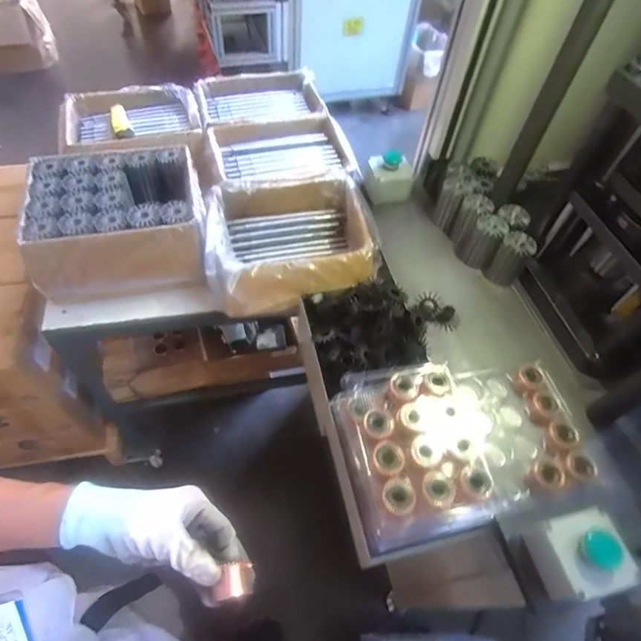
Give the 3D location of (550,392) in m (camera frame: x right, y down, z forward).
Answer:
(0.321, 0.100, 0.603)

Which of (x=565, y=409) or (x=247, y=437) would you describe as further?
(x=247, y=437)

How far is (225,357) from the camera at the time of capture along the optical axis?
3.533 feet

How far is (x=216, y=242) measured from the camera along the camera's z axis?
756 millimetres

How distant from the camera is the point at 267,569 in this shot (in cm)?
141.0

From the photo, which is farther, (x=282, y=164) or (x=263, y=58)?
(x=263, y=58)

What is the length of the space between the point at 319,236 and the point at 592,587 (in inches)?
27.69

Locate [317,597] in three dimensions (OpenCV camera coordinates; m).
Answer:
(-0.010, 0.861, 1.336)

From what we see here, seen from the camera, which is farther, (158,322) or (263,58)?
(263,58)

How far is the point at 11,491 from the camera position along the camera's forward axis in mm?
372

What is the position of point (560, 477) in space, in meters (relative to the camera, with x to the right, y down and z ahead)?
(0.295, 0.193, 0.530)

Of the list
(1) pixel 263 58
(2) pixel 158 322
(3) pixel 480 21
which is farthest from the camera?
(1) pixel 263 58

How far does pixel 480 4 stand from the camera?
635 mm

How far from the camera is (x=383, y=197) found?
0.84 m

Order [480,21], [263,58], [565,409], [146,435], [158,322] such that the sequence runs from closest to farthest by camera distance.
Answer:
1. [565,409]
2. [480,21]
3. [158,322]
4. [146,435]
5. [263,58]

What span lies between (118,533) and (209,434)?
3.572ft

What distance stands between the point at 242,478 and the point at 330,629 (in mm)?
512

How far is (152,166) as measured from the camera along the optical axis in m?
0.82

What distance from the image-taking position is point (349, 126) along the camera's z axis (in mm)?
2701

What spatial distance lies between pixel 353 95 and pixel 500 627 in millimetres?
2570

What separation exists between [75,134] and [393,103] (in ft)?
7.00

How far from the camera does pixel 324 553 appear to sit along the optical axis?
54.51 inches

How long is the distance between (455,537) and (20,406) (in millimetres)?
977
